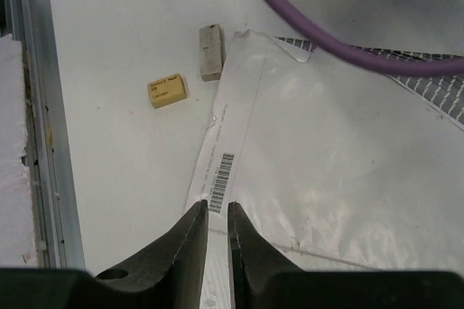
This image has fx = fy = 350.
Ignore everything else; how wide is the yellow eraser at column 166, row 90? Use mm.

about 34 millimetres

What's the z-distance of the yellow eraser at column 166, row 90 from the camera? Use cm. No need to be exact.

about 32 centimetres

